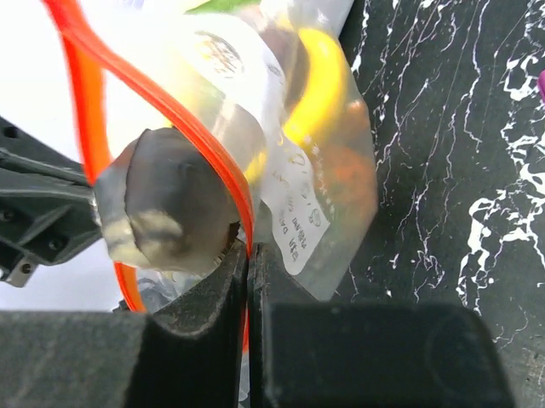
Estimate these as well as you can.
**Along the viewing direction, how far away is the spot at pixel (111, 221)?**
13.7 cm

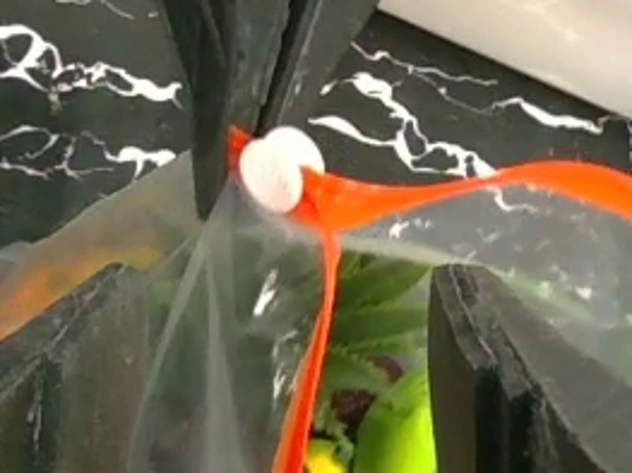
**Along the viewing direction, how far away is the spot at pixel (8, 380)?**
10.2 cm

